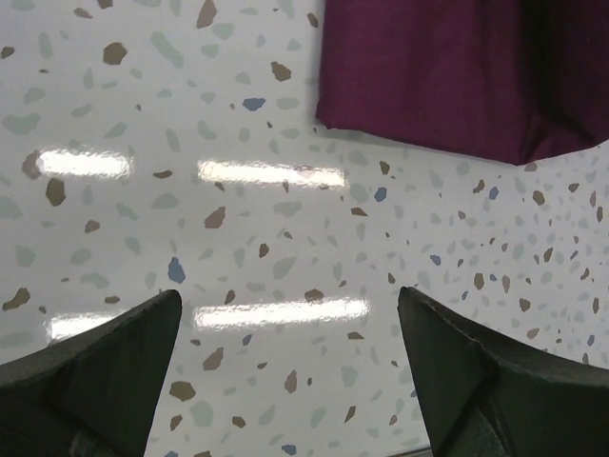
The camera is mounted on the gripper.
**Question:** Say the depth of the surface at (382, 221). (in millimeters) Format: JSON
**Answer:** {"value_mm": 363}

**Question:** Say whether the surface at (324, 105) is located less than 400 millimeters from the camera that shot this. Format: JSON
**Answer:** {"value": true}

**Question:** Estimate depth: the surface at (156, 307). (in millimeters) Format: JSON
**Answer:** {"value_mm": 122}

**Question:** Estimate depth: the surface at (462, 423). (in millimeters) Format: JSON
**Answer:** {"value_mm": 91}

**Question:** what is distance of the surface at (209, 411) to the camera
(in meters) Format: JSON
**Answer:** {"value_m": 0.31}

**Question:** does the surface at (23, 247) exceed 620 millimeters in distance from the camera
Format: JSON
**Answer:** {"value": false}

